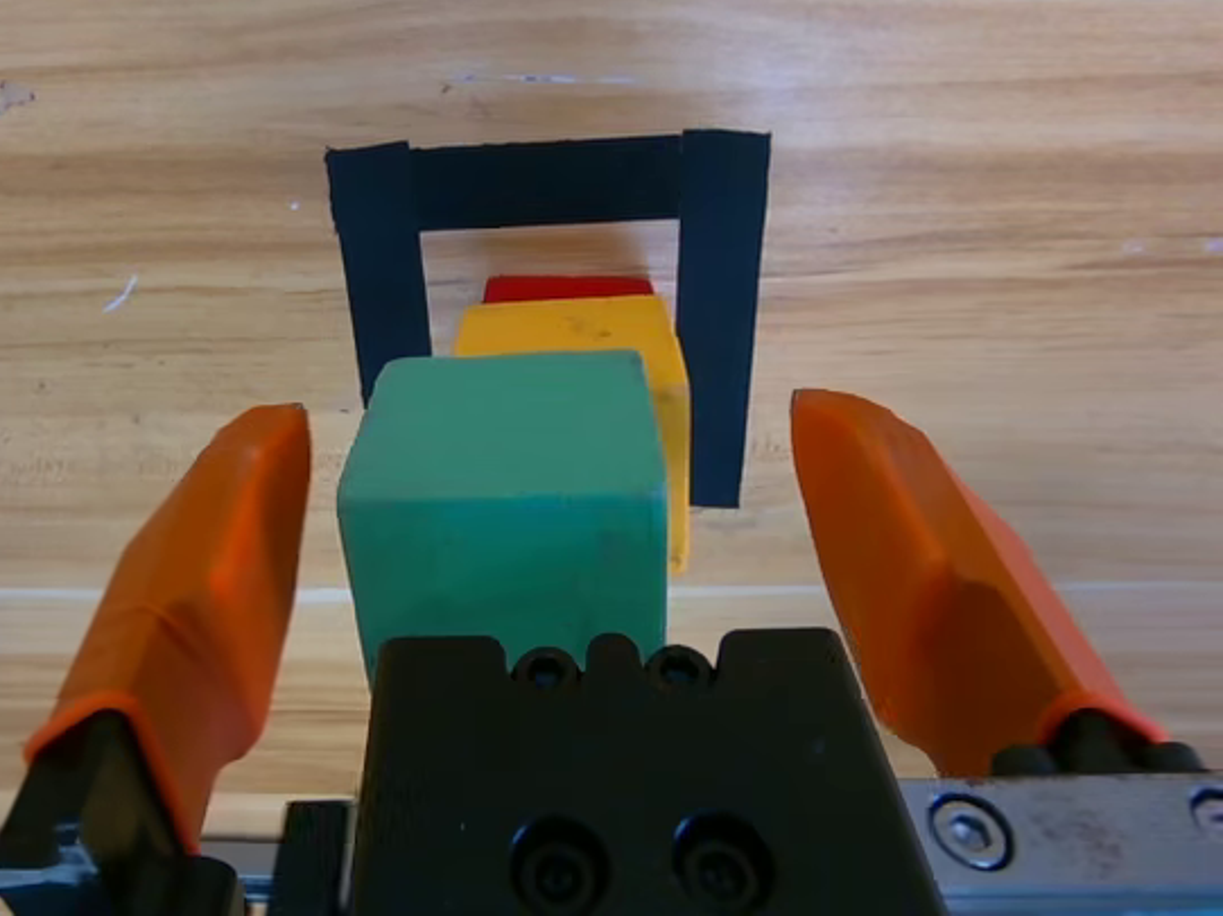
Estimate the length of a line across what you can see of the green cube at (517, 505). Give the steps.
True size ~ 4.1 cm
Edge pixels: (339, 529), (664, 487)
Apparent size = sqrt((664 - 339)**2 + (529 - 487)**2) = 328 px
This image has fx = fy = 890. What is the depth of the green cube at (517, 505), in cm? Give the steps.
Depth = focal length * true size / apparent size = 890 * 4.1 / 328 = 11.1 cm
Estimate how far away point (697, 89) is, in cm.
19.8
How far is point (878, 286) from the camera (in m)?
0.216
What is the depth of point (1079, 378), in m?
0.223
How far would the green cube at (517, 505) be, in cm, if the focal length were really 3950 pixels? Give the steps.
Depth = focal length * true size / apparent size = 3950 * 4.1 / 328 = 49.4 cm
